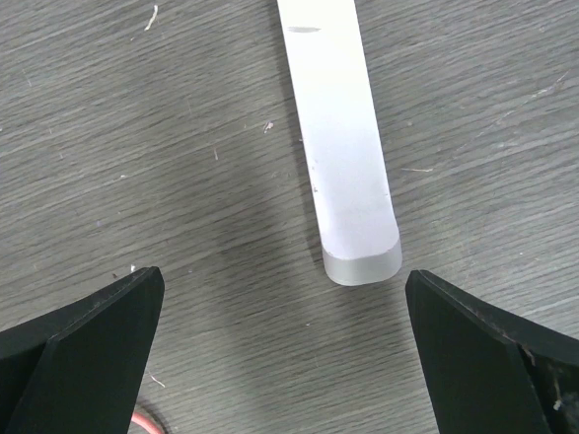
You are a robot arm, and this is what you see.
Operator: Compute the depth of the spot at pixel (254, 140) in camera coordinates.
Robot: around 18.5 centimetres
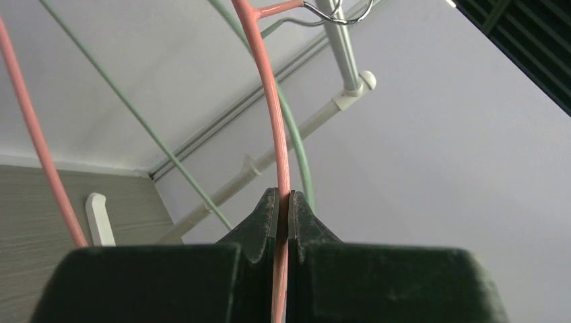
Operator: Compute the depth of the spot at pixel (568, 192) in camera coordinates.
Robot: around 60.7 centimetres
